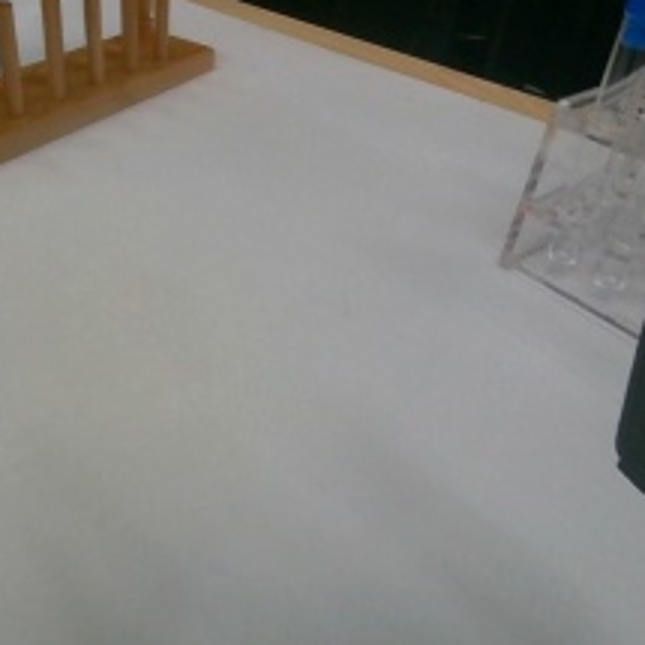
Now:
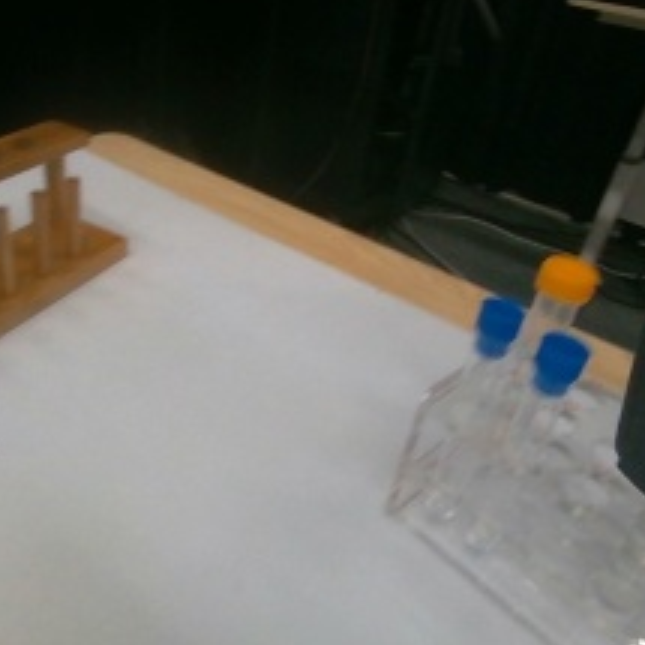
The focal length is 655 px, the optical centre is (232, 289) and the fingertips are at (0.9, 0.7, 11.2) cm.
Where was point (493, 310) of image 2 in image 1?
out of view
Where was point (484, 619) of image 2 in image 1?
[616, 348]
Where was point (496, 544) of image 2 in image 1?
[629, 280]
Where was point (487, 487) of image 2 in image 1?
[627, 205]
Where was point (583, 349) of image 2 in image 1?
out of view
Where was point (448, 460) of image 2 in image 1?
[581, 186]
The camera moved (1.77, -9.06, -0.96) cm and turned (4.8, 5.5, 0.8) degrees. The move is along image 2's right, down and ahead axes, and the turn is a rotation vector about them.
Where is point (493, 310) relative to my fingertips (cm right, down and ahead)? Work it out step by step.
In image 1: out of view, so can't triangulate
Depth by eye ≈ 23.7 cm
Right of the camera = (x − centre x) × depth ÷ focal length = (493 − 232) × 23.7 ÷ 655 = 9.4 cm
Down from the camera = (y − centre y) × depth ÷ focal length = (310 − 289) × 23.7 ÷ 655 = 0.8 cm
Offset = (right, down, depth) − fingertips = (9.4, 0.8, 23.7) − (0.9, 0.7, 11.2) = (8.5, 0.1, 12.5) cm
Would the fingertips close on that exact spot? no
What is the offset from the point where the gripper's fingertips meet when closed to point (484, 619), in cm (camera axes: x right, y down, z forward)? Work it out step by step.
In image 1: (616, 348)
Lens distortion: small
With the camera's turn undone = (616, 348) rotated by (-4.8, -5.5, -0.8) degrees = (540, 395)
Disparity in y = 395 − 619 = -224 px
Pixels from centre = 395 − 289 = 106 px
Depth = (focal length × move down − pixels from centre × move ahead) ÷ disparity = (655 × (-9.06) − 106 × (-0.96)) ÷ (-224) = (-5934.3 − (-101.76)) ÷ (-224) = -5832.54 ÷ (-224) = 26.0 cm
Right of the camera = (x − centre x) × depth ÷ focal length = (484 − 232) × 26.0 ÷ 655 = 10.0 cm
Down from the camera = (y − centre y) × depth ÷ focal length = (619 − 289) × 26.0 ÷ 655 = 13.1 cm
Offset = (right, down, depth) − fingertips = (10.0, 13.1, 26.0) − (0.9, 0.7, 11.2) = (9.1, 12.4, 14.8) cm
Would the fingertips close on that exact spot? no
